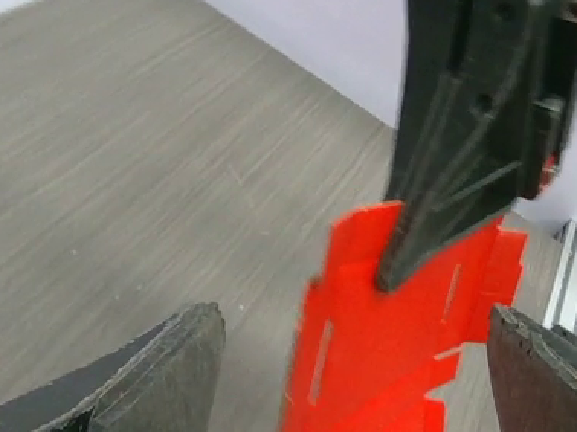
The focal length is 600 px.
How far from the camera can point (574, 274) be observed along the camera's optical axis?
749mm

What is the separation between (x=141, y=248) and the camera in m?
0.57

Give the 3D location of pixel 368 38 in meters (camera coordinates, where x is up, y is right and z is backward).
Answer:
(0.237, 0.109, -0.805)

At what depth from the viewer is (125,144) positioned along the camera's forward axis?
64.6 cm

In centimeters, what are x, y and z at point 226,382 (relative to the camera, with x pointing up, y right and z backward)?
(-14.1, -5.1, -51.4)

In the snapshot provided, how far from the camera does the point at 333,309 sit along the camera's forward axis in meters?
0.21

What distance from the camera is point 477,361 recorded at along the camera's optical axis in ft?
2.00

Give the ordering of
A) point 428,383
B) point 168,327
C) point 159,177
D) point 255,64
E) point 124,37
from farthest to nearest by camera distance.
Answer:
point 255,64
point 124,37
point 159,177
point 428,383
point 168,327

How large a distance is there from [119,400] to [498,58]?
0.568 feet

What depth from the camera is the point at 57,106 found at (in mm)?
648

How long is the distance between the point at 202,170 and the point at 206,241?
95mm

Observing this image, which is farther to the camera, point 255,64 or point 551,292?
point 255,64

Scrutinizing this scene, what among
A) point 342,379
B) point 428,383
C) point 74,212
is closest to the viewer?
point 342,379

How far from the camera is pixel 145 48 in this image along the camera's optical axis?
0.75 metres

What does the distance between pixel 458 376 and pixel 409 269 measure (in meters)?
0.40

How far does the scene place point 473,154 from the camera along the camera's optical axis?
22.9 centimetres

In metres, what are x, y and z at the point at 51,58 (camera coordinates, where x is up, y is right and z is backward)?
(0.169, -0.253, -0.689)

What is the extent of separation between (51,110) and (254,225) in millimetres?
234

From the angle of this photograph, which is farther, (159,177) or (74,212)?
(159,177)

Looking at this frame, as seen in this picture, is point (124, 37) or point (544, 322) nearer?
point (544, 322)

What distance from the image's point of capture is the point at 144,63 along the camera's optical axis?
0.73m

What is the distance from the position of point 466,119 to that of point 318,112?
57.5cm
